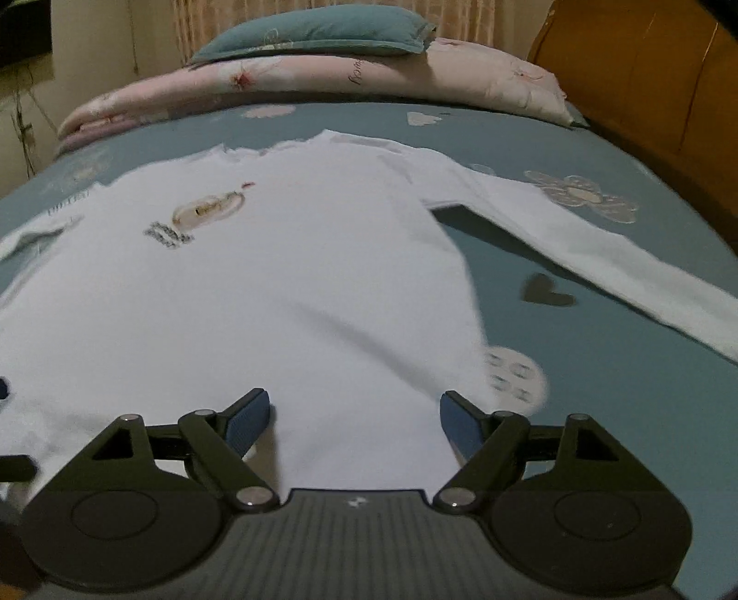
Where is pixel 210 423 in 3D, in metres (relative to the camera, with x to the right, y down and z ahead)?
(-0.045, 0.032, 0.093)

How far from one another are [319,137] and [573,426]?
477 millimetres

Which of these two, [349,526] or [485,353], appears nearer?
[349,526]

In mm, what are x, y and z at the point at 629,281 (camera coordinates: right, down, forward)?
(207, -28, 201)

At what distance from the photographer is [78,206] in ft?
1.204

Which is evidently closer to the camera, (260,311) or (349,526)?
(349,526)

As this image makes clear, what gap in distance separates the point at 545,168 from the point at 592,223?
17.4 centimetres

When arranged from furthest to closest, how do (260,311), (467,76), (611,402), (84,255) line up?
(467,76)
(84,255)
(260,311)
(611,402)

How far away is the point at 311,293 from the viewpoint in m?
0.209

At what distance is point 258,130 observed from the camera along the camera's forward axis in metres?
0.564

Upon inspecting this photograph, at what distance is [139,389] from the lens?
15.7 centimetres

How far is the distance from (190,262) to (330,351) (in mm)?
143

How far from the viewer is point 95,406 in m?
0.148

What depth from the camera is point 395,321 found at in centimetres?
18.9

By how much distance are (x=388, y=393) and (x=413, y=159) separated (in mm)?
316

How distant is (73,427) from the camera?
137 mm

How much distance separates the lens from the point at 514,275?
0.220 meters

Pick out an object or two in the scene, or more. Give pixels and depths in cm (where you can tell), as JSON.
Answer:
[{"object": "teal pillow", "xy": [318, 33], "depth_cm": 67.0}, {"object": "folded pink quilt", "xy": [322, 78], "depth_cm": 72.7}, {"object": "wooden headboard", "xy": [646, 74]}]
